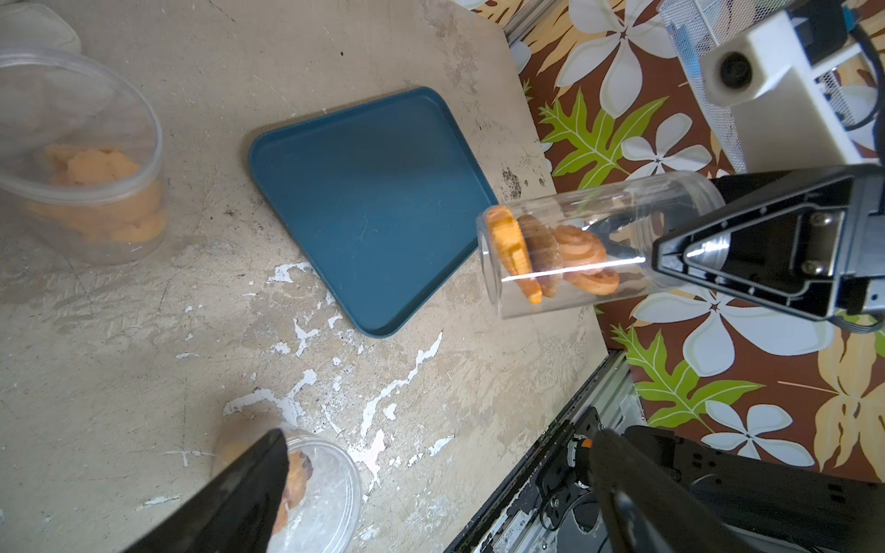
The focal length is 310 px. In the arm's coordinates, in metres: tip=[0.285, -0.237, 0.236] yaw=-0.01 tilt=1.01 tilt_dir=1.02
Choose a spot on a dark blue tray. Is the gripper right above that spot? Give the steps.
Dark blue tray: at (374, 191)
Going straight down, the gripper lands at: (271, 413)
Gap right in the image: about 0.071 m
Gap up in the image: about 0.222 m
Image right, in the arm's axes = (cos(yaw), sin(yaw)) = (cos(-0.01), sin(-0.01)) = (1.000, -0.010)
Image up, in the arm's axes = (-sin(yaw), cos(yaw)) = (0.010, 1.000)
Move = gap right * image right + gap up * image up = 0.071 * (1.000, -0.010) + 0.222 * (0.010, 1.000) = (0.073, 0.221) m
New position = tip + move = (0.285, -0.237) + (0.073, 0.221) = (0.358, -0.016) m
Length of the move = sqrt(0.073^2 + 0.221^2) = 0.233 m
Lined up (within 0.02 m)? 0.233 >= 0.02, so no
